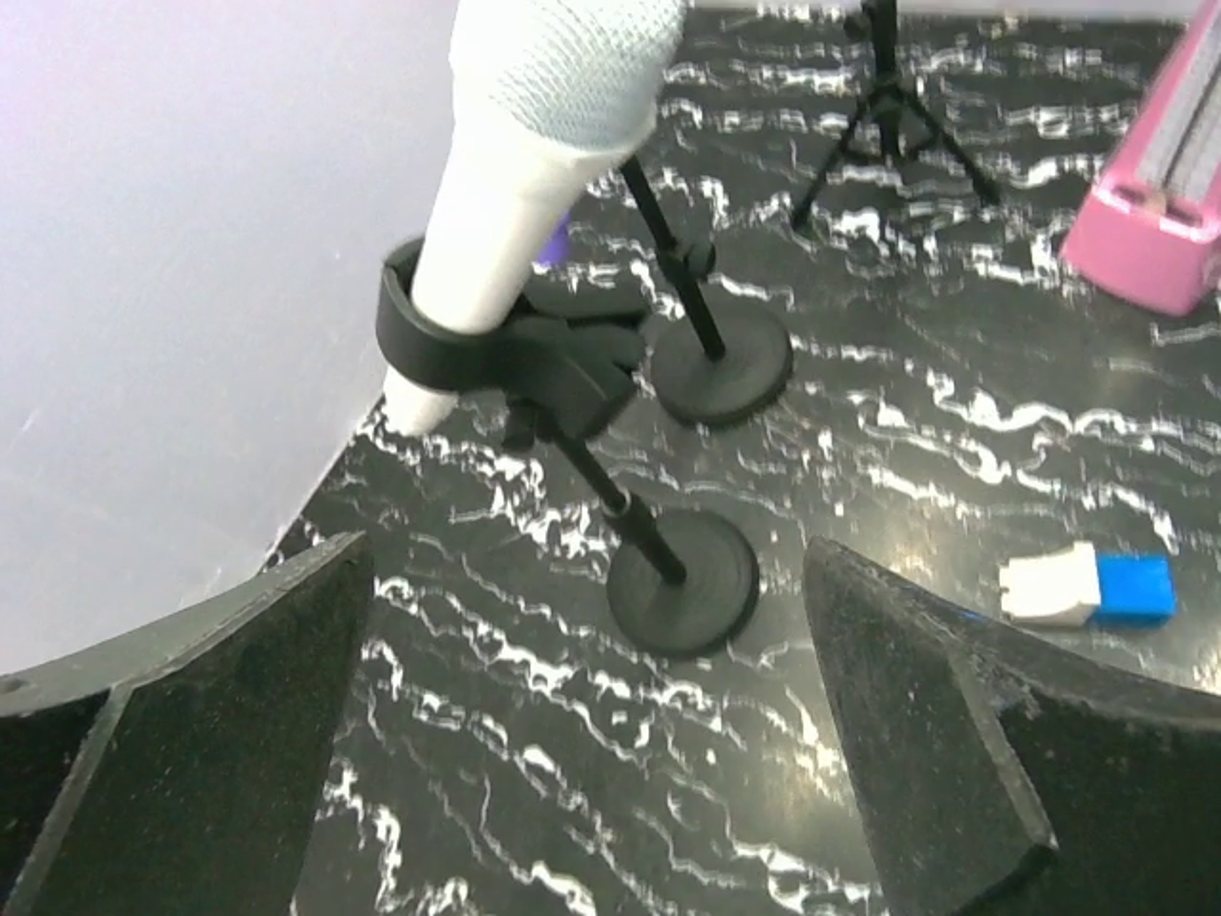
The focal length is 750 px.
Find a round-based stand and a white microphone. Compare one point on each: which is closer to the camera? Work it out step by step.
Round-based stand: pixel (676, 621), depth: about 52.7 cm
White microphone: pixel (558, 77), depth: about 15.9 cm
Comparison: 15.9 < 52.7
Answer: white microphone
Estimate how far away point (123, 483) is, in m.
0.576
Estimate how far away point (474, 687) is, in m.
0.563
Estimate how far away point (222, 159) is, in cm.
55.7
